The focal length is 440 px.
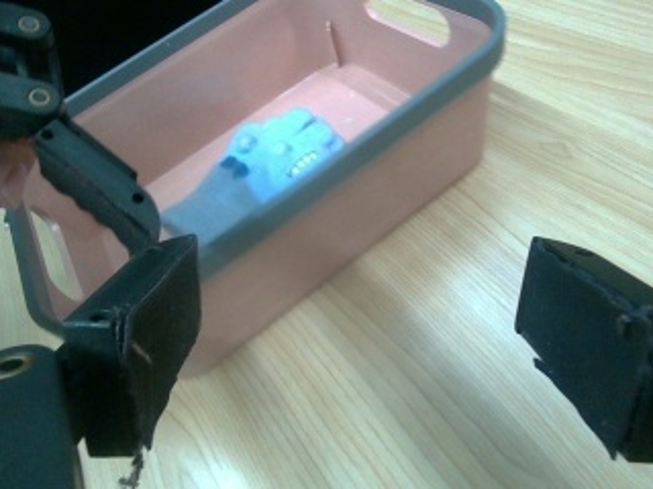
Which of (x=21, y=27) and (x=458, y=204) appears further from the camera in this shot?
(x=458, y=204)

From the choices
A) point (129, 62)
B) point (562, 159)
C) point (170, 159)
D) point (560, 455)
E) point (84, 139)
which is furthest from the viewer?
point (170, 159)

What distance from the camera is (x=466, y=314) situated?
0.755 feet

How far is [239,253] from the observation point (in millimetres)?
191

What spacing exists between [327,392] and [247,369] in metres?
0.048

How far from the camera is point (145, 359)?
0.231 ft

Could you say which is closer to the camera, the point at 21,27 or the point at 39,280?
the point at 21,27

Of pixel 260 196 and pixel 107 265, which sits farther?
pixel 107 265

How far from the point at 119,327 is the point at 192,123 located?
0.306 metres

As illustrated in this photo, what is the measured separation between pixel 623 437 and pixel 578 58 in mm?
319

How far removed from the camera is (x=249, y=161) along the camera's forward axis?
0.290m

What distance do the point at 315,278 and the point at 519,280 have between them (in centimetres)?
10.8

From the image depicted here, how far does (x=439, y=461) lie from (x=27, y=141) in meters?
0.199

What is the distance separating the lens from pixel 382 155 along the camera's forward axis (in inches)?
8.38

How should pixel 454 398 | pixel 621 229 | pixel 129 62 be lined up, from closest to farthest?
pixel 454 398, pixel 621 229, pixel 129 62

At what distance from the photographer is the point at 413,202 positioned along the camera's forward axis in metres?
0.262

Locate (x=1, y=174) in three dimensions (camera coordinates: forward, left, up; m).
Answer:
(0.124, 0.094, 0.020)

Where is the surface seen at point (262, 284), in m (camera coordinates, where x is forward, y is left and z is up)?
(0.223, 0.033, -0.020)

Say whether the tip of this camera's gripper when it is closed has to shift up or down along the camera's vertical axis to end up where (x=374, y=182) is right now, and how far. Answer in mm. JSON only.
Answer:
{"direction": "up", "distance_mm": 40}

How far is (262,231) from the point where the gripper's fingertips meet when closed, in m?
0.086

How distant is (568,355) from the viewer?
0.274 feet

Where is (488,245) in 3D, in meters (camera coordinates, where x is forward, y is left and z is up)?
(0.249, -0.090, -0.001)

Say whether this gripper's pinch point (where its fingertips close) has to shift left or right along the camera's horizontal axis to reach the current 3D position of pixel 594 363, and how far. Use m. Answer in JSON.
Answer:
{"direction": "right", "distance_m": 0.040}

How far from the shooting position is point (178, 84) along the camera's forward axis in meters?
0.319

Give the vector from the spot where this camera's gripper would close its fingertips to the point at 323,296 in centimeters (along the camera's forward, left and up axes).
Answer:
(14.5, 0.8, -2.2)

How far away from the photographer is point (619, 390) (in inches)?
2.81
